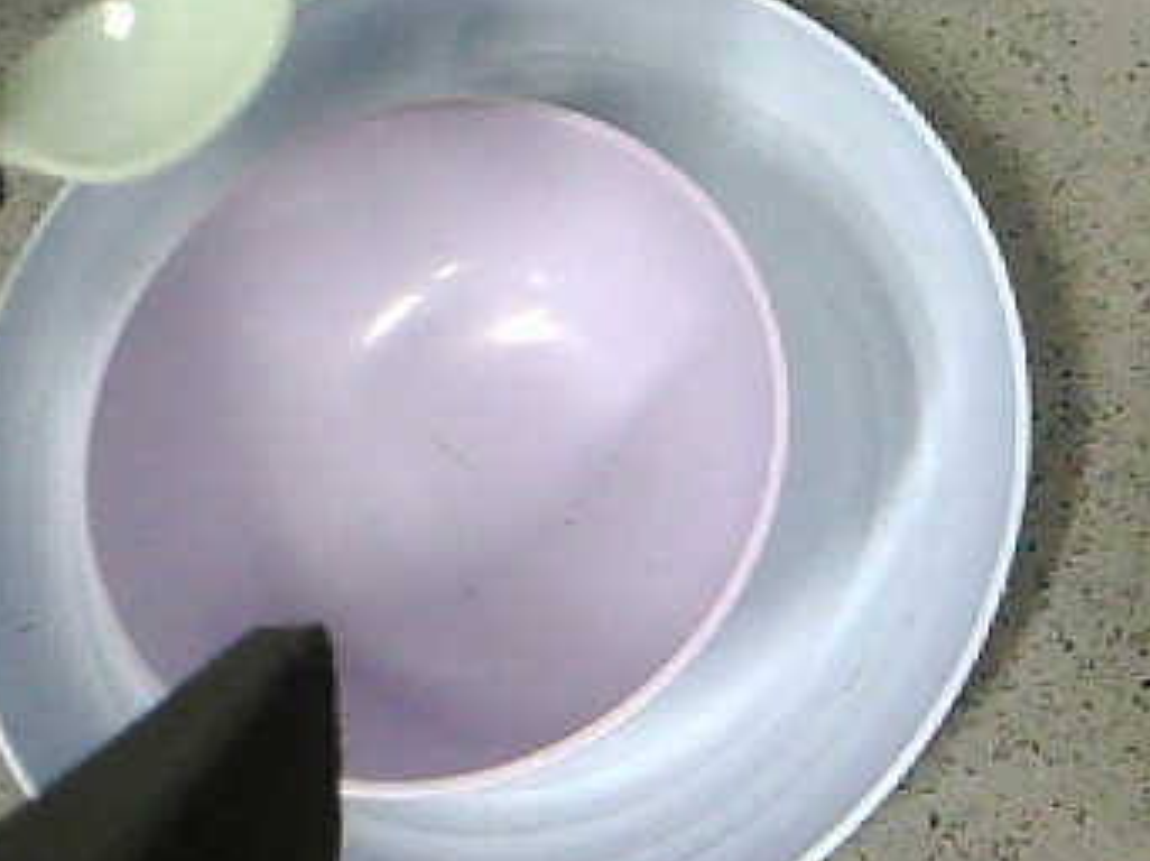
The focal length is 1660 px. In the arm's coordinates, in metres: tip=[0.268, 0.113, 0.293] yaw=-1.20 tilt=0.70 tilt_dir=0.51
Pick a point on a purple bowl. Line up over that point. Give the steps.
Purple bowl: pixel (448, 391)
Going straight down, the gripper lands at: (884, 838)
Offset right in the image ≈ -0.091 m
Offset up in the image ≈ 0.089 m
Image right, in the arm's axes = (cos(yaw), sin(yaw)) = (cos(-1.20), sin(-1.20)) = (0.362, -0.932)
Image up, in the arm's axes = (-sin(yaw), cos(yaw)) = (0.932, 0.362)
Move = offset right × image right + offset up × image up = -0.091 × (0.362, -0.932) + 0.089 × (0.932, 0.362) = (0.050, 0.117) m
New position = tip + move = (0.268, 0.113) + (0.050, 0.117) = (0.318, 0.230) m
Length of the move = √(0.050² + 0.117²) = 0.127 m
Lined up already (within 0.02 m)? 0.127 ≥ 0.02, so no
